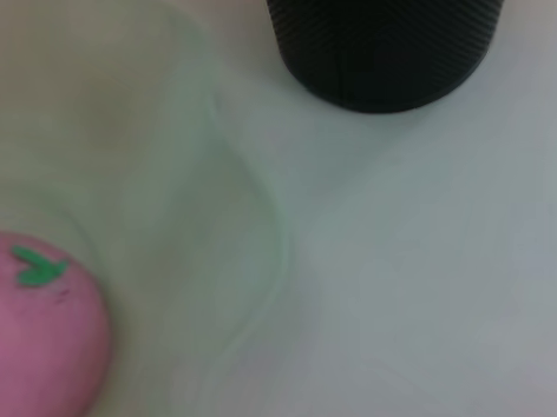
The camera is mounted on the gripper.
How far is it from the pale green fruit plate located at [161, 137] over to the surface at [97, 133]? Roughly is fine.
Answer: 4 cm
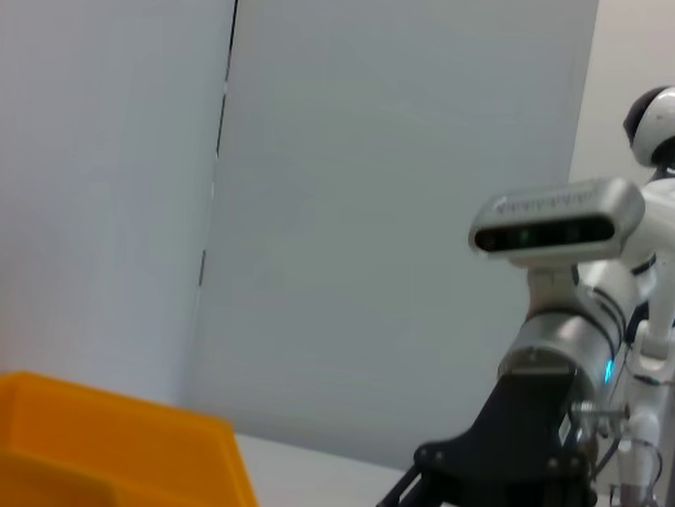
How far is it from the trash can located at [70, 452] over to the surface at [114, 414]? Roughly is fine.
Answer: 5 cm
